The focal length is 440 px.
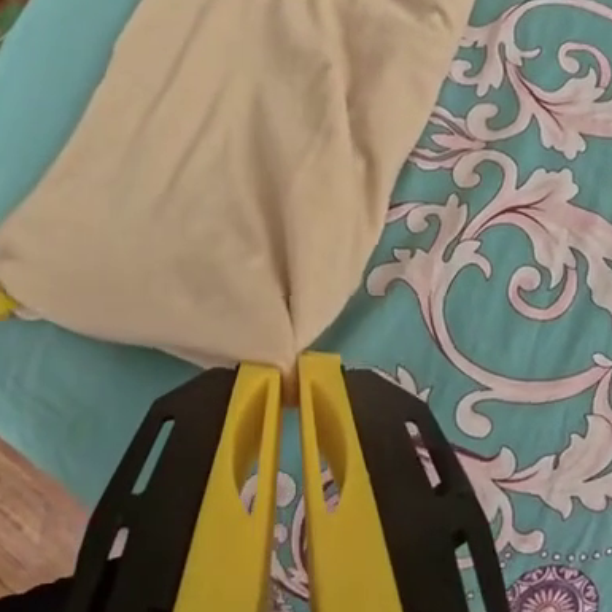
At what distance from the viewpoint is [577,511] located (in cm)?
16.4

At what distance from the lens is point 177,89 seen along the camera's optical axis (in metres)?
0.26

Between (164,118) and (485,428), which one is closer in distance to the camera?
(485,428)

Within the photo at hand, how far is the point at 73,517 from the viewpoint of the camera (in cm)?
93.6

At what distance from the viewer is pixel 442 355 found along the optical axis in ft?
0.65

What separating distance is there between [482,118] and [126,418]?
26.1 centimetres

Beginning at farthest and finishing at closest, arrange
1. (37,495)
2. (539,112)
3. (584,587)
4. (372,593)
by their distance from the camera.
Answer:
(37,495), (539,112), (584,587), (372,593)

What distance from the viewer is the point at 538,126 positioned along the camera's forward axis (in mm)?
210

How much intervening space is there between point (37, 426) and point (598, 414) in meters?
0.33

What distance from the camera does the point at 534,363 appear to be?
187mm

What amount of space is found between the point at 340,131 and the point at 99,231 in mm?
153

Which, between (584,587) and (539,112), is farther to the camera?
(539,112)

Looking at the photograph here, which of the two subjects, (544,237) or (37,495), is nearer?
(544,237)

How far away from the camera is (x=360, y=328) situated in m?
0.21

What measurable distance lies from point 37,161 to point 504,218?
34.9cm

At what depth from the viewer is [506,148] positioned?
21.4cm

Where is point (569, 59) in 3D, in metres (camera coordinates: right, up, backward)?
(0.149, 0.143, -0.210)

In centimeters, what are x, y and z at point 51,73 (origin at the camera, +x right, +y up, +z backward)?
(-23.1, 22.4, -35.0)

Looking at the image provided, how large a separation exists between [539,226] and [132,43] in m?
0.29

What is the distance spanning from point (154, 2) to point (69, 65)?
10.9cm

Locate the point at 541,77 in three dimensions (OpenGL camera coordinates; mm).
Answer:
(130, 129, -214)

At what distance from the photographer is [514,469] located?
0.18m

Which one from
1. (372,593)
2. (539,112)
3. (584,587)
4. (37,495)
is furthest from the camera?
(37,495)
